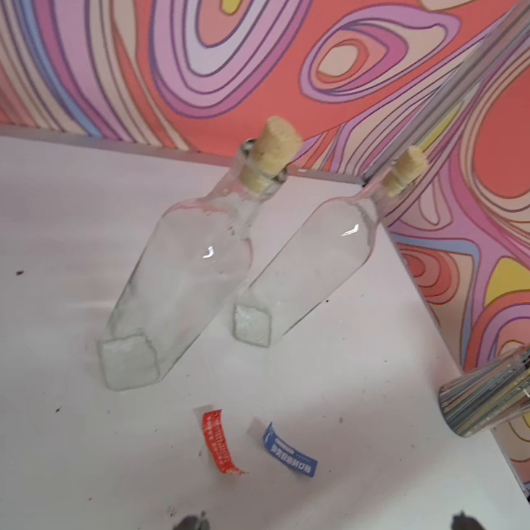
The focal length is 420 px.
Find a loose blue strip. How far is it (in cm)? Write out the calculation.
Position in the image: (290, 453)
Endpoints: (264, 432), (314, 475)
Size in pixels = √((314 − 264)² + (475 − 432)²) = 66 px
Actual size ≈ 7.0 cm
Depth = focal length × actual size ÷ size in pixels = 420 × 7.0 ÷ 66 = 44.5 cm
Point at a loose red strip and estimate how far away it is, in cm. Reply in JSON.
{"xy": [222, 450], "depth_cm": 40.9}
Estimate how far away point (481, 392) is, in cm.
61.1
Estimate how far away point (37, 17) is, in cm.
39.3
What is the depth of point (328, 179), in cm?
81.3
